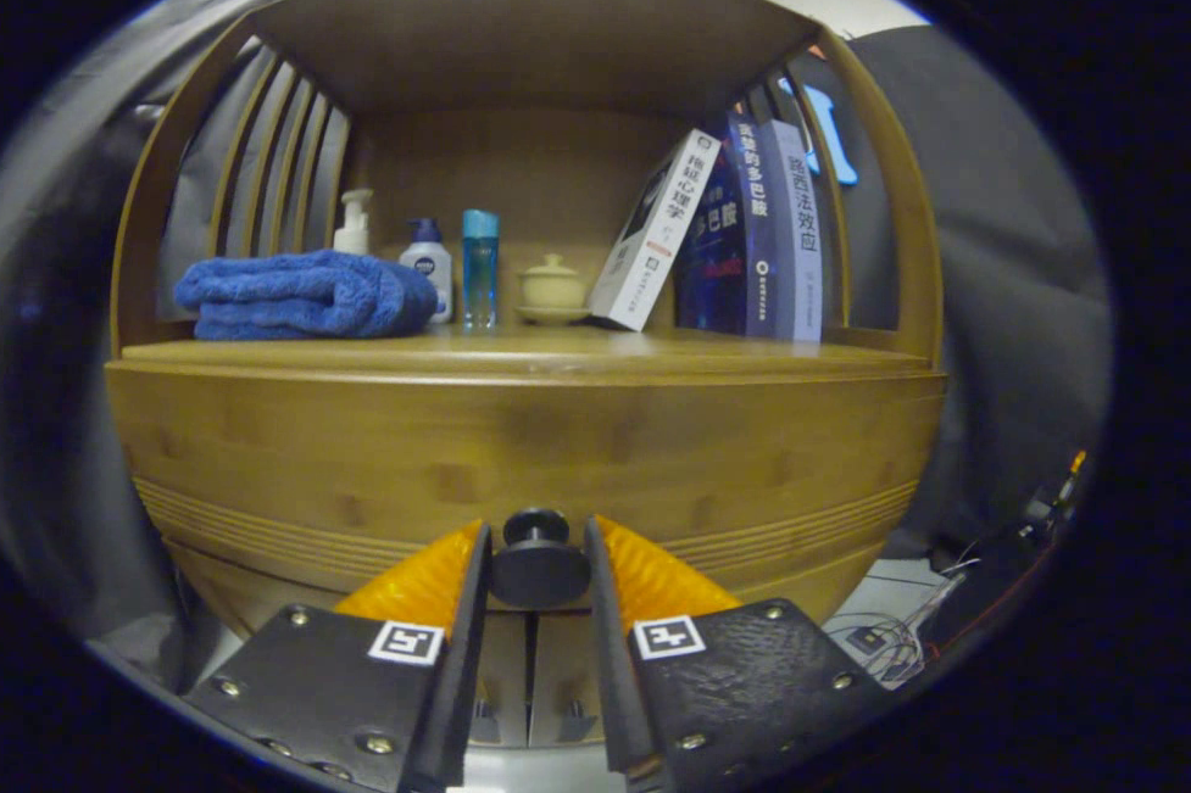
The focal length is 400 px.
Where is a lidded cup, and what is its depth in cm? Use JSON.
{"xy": [552, 285], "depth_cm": 39.6}
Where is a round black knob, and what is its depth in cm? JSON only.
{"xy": [538, 560], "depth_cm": 12.0}
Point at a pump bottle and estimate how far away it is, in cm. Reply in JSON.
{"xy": [354, 224], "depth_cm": 40.6}
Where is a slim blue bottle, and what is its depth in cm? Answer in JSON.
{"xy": [480, 266], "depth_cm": 41.4}
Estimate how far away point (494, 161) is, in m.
0.476
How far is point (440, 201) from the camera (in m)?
0.480
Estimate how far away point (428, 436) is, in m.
0.145
